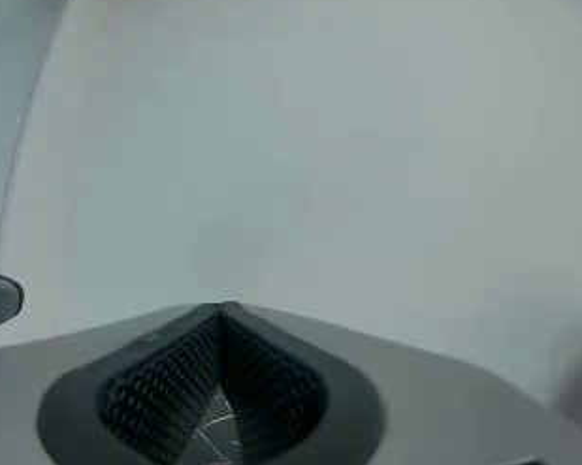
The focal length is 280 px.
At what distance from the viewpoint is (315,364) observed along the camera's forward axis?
7.1cm

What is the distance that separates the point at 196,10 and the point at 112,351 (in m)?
1.498

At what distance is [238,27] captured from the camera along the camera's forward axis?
1000 mm

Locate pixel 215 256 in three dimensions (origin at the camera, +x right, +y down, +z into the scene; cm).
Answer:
(-26.1, 9.2, 98.7)

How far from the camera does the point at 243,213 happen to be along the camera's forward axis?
0.983m

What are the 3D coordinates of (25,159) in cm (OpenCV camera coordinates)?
(-112.0, -25.8, 84.7)

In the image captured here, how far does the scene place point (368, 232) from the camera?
93.7cm

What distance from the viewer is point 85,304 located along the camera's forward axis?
0.982m

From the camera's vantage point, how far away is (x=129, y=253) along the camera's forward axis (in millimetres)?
1007

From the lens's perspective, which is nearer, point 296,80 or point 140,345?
point 140,345

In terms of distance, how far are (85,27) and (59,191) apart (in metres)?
0.942

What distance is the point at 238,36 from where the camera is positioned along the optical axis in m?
0.999

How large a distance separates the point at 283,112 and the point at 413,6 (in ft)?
2.359

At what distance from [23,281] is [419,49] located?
1.849m

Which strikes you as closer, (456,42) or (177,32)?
(456,42)

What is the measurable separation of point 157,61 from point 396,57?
1.044 meters

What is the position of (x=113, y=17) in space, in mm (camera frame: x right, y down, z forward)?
(-974, -1195, 1087)

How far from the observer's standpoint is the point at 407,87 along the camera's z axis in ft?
3.024

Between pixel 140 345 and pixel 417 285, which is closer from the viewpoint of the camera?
pixel 140 345

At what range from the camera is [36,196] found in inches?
35.89

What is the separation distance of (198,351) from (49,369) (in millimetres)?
53
